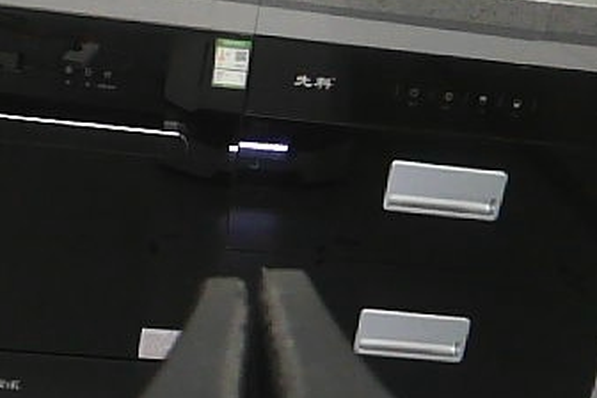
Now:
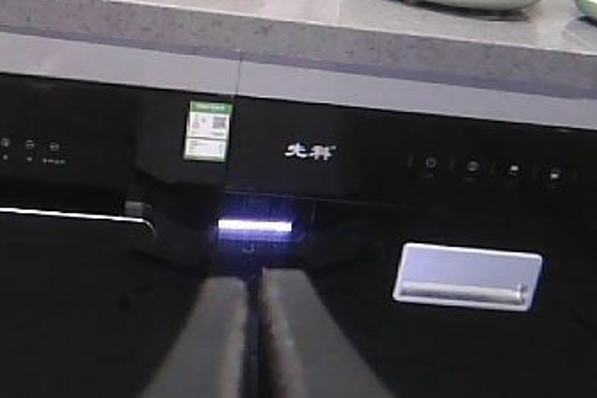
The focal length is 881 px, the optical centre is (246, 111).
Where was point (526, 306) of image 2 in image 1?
[494, 216]
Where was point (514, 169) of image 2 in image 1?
[483, 99]
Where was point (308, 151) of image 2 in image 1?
[313, 82]
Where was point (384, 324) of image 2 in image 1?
[375, 230]
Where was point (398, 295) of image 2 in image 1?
[387, 206]
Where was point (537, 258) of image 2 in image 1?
[503, 175]
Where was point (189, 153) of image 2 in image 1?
[216, 82]
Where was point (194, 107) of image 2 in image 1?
[220, 43]
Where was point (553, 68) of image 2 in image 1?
[513, 13]
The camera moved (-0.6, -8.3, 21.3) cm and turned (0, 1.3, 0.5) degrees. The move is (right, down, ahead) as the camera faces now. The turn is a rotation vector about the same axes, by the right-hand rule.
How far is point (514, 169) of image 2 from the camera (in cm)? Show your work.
Match in image 1: (483, 99)
Lens distortion: small
With the camera's turn undone = (483, 99) rotated by (0, -1.3, -0.5) degrees = (462, 97)
Disparity in y = 97 - 169 = -72 px
Pixels from centre = 97 - 111 = -14 px
Depth = (focal length * move down - pixels from centre * move ahead) / disparity = (881 * (-8.3) - (-14) * 21.3) / (-72) = (-7312.3 - (-298.2)) / (-72) = -7014.1 / (-72) = 97.4 cm
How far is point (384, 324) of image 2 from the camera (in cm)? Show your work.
Match in image 1: (375, 230)
Lens distortion: small
With the camera's turn undone = (375, 230) rotated by (0, -1.3, -0.5) degrees = (356, 229)
Disparity in y = 229 - 324 = -95 px
Pixels from centre = 229 - 111 = 118 px
Depth = (focal length * move down - pixels from centre * move ahead) / disparity = (881 * (-8.3) - 118 * 21.3) / (-95) = (-7312.3 - 2513.4) / (-95) = -9825.7 / (-95) = 103.4 cm
